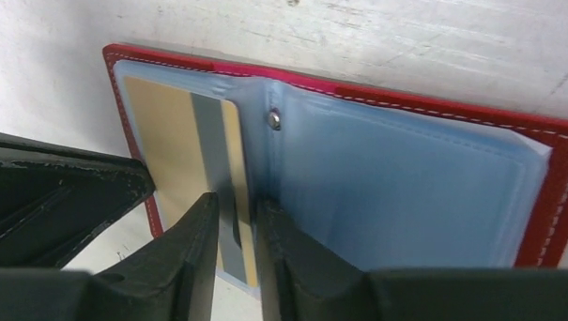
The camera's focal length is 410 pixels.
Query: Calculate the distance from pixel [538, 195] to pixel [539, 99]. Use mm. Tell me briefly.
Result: In the real scene, pixel [538, 195] and pixel [539, 99] are separated by 21 millimeters, point to point.
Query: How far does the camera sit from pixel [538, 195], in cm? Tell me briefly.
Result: The estimated depth of pixel [538, 195] from the camera is 9.6 centimeters.
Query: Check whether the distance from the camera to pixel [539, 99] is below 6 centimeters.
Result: no
